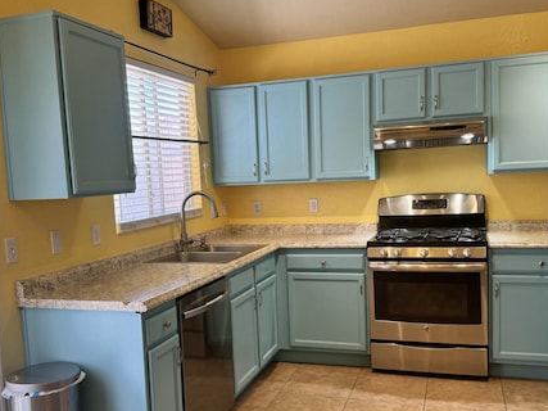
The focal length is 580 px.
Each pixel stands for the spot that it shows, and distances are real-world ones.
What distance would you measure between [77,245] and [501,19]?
328 centimetres

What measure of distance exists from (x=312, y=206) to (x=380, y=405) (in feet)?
5.85

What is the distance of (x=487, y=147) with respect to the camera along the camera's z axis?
421 centimetres

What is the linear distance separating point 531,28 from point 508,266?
172cm

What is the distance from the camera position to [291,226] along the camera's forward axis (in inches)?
188

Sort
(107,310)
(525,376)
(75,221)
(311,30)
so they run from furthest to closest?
(311,30) > (525,376) > (75,221) > (107,310)

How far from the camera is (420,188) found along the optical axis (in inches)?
176

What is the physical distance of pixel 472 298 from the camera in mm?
3749

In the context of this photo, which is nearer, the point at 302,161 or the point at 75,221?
the point at 75,221

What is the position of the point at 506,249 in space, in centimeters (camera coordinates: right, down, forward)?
(147, 28, 369)

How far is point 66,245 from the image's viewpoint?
9.60 feet

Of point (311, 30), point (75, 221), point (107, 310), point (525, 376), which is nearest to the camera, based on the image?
point (107, 310)

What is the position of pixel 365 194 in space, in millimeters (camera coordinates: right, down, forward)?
(718, -83, 4607)

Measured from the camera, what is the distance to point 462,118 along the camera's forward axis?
4044mm

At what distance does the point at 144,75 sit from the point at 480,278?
250cm

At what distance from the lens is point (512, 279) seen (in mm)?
3700

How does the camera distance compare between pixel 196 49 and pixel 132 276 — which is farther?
pixel 196 49

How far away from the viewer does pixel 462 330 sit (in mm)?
3790

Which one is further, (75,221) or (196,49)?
(196,49)

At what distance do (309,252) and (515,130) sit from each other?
5.27 feet

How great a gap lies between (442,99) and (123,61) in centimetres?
221

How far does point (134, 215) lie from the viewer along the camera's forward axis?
3.56m

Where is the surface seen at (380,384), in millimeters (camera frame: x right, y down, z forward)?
(706, 1187, 3796)
